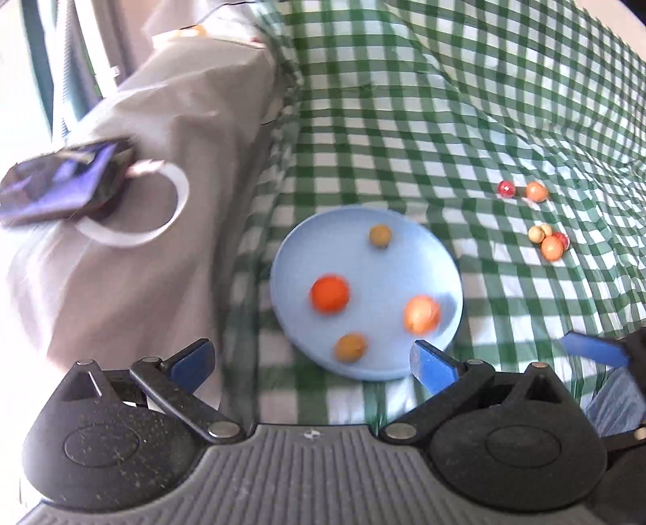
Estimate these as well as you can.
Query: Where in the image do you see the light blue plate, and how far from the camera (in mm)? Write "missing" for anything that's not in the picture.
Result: (384, 275), 318 mm
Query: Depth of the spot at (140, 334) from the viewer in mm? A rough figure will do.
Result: 166 mm.
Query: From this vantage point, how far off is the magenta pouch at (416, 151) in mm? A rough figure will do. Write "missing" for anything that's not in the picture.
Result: missing
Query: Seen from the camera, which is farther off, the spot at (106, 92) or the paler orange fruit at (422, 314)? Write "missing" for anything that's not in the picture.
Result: The spot at (106, 92).
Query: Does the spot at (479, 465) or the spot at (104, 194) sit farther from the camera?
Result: The spot at (104, 194).
